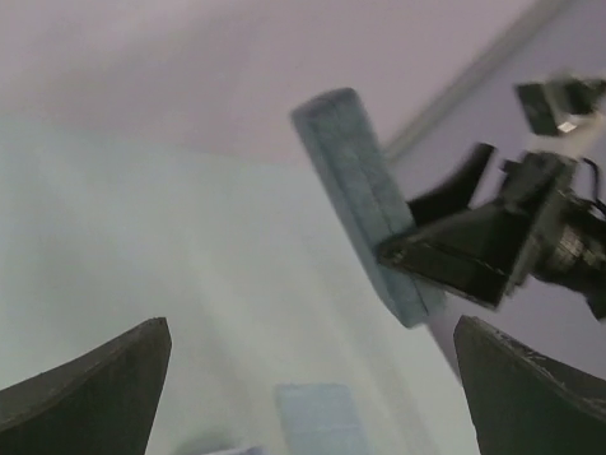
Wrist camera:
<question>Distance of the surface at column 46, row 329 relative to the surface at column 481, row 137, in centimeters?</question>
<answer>84.0</answer>
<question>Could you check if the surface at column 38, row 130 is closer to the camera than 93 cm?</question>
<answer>yes</answer>
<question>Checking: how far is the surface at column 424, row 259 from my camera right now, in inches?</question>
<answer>12.2</answer>
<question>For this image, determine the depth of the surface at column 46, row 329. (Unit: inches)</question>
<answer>18.6</answer>
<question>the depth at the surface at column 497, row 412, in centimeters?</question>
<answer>11.2</answer>
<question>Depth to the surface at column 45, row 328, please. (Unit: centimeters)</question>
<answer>47.3</answer>
